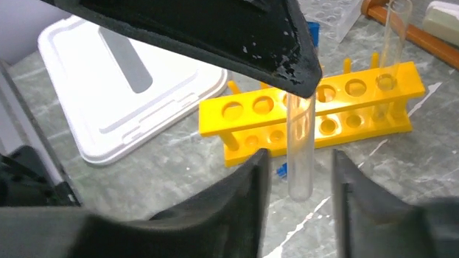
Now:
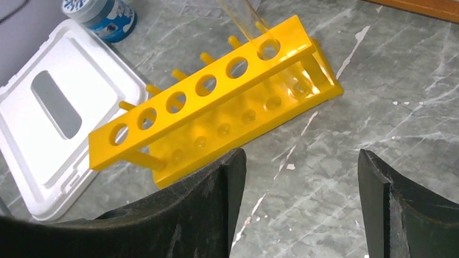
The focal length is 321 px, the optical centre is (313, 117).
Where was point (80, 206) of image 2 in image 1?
[134, 159]
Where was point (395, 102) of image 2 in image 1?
[454, 151]
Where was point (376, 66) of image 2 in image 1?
[442, 117]
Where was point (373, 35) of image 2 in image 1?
[443, 91]
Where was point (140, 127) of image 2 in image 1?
[255, 111]
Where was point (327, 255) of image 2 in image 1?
out of view
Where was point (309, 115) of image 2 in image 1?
[379, 140]
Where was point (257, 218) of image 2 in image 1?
[319, 216]
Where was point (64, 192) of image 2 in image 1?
[123, 142]
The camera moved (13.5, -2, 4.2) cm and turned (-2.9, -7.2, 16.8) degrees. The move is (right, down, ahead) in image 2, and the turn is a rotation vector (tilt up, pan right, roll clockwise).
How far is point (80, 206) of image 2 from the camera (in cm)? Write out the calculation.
Same point in image 1: (134, 159)
Lens distortion: small
With the camera's turn undone = (134, 159) rotated by (2.9, 7.2, -16.8) degrees = (200, 182)
Disparity in x = 200 − 80 = 120 px
Pixels from centre = 200 − 313 = -113 px
Depth = (focal length × move right − pixels from centre × move ahead) ÷ disparity = (321 × 13.5 − (-113) × 4.2) ÷ 120 = (4333.5 − (-474.6)) ÷ 120 = 4808.1 ÷ 120 = 40.1 cm
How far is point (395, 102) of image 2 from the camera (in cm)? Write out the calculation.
Same point in image 1: (454, 151)
Lens distortion: small
With the camera's turn undone = (454, 151) rotated by (2.9, 7.2, -16.8) degrees = (506, 86)
Disparity in x = 506 − 395 = 111 px
Pixels from centre = 506 − 313 = 193 px
Depth = (focal length × move right − pixels from centre × move ahead) ÷ disparity = (321 × 13.5 − 193 × 4.2) ÷ 111 = (4333.5 − 810.6) ÷ 111 = 3522.9 ÷ 111 = 31.7 cm
